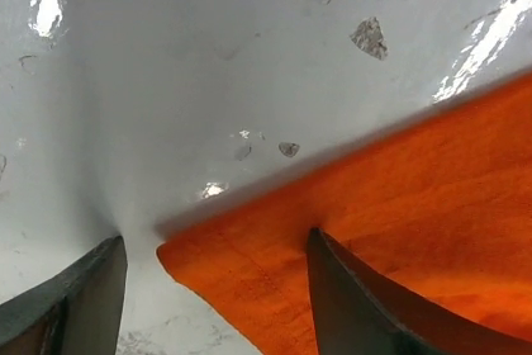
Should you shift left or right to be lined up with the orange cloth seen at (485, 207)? right
